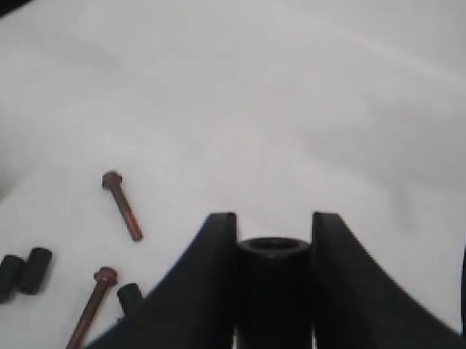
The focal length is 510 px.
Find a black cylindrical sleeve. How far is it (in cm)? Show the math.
Location: (274, 299)
Endpoints: (238, 309), (311, 309)
Size in the image = 311 - 238 = 73 px
Actual size: about 1.6 cm
Depth = focal length * actual size / size in the image = 510 * 1.6 / 73 = 11.2 cm
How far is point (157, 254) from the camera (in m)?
0.458
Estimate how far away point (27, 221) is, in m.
0.453
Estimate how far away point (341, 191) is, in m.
0.553
